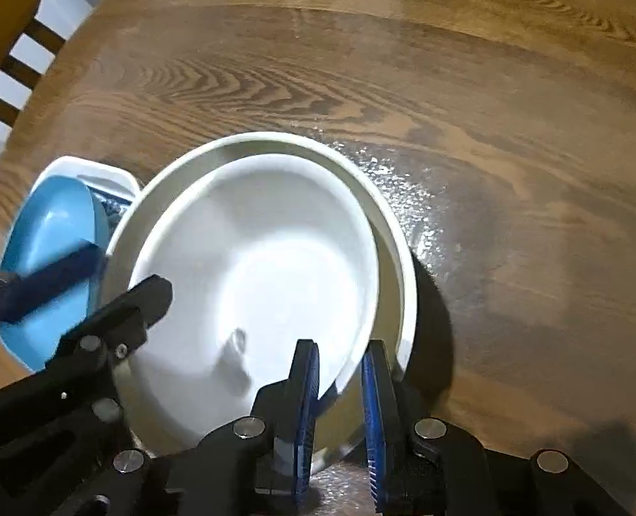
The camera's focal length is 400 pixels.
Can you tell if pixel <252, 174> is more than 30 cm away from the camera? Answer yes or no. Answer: No.
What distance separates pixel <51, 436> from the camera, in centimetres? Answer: ~7.1 cm.
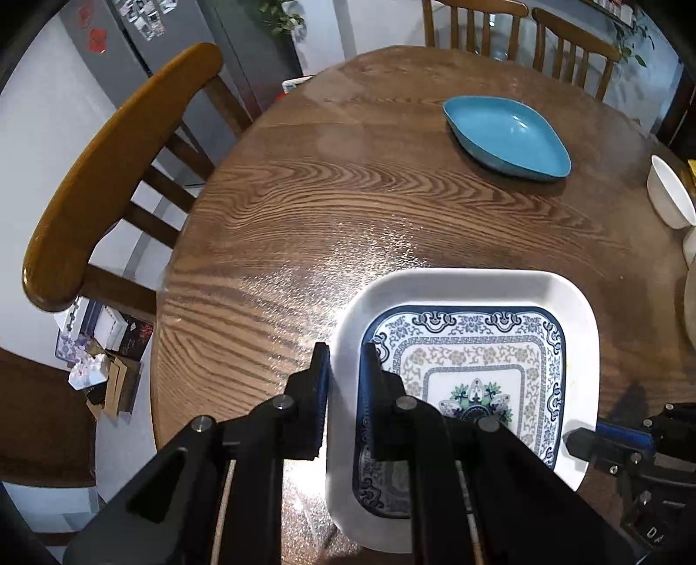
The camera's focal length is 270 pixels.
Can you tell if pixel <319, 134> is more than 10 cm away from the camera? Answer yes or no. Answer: Yes.
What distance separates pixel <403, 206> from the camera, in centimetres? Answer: ~19.4 cm.
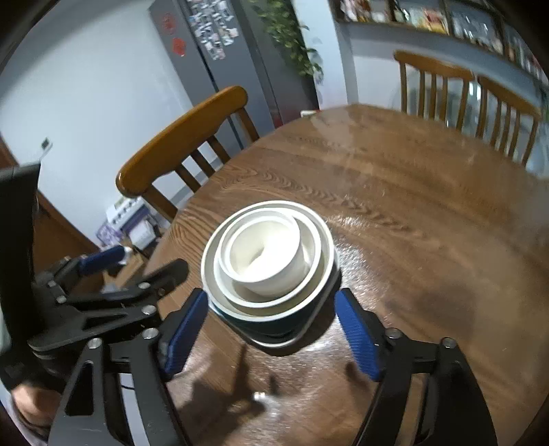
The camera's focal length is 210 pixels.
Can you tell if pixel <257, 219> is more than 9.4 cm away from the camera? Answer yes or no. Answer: Yes.
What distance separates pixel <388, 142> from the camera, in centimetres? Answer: ~35.1 cm.
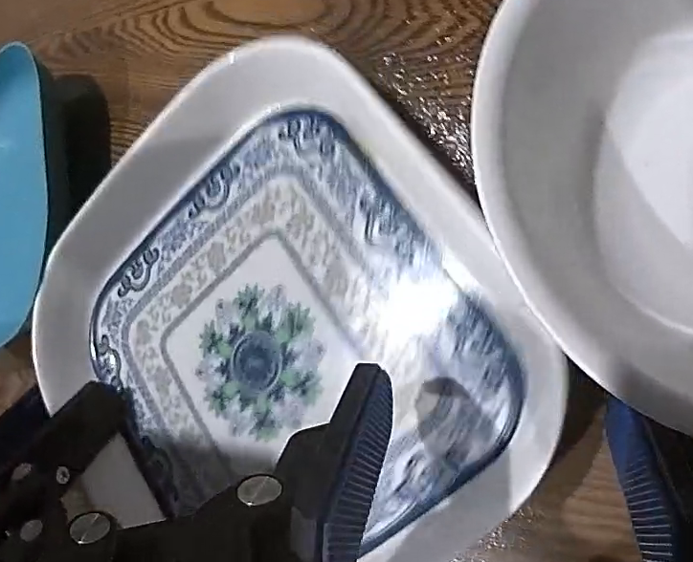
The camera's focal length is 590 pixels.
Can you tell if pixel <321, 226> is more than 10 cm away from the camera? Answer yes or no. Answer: Yes.
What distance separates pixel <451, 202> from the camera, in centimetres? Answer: ~13.3 cm.
